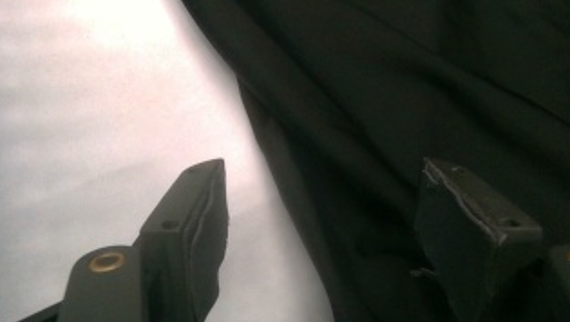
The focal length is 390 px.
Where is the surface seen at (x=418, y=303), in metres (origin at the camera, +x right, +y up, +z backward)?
(0.034, -0.036, -0.100)

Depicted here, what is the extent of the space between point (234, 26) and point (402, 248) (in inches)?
3.86

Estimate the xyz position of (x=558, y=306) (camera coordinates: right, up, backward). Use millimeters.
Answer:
(40, -21, -57)

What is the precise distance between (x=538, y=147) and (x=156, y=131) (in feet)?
0.456

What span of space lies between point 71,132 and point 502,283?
0.131 meters

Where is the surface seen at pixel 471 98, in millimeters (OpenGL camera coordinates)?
(72, 24, -152)

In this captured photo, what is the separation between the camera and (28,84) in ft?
0.451

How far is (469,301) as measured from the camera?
0.073 meters

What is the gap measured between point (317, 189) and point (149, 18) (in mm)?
100

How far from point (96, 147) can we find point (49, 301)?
4.9cm

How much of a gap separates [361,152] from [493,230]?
58 mm

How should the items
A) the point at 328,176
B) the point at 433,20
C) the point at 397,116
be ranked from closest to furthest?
1. the point at 328,176
2. the point at 397,116
3. the point at 433,20

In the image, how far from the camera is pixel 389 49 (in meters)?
0.156

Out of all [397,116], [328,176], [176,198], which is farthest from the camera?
[397,116]

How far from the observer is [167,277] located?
69 millimetres

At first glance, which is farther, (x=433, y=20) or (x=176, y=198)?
(x=433, y=20)

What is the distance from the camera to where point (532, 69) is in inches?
6.74

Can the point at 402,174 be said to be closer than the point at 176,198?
No

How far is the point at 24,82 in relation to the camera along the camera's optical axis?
13.7 cm

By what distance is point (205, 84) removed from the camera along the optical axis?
0.149 m

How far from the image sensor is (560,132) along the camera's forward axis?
0.147 meters

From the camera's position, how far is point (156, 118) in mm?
140
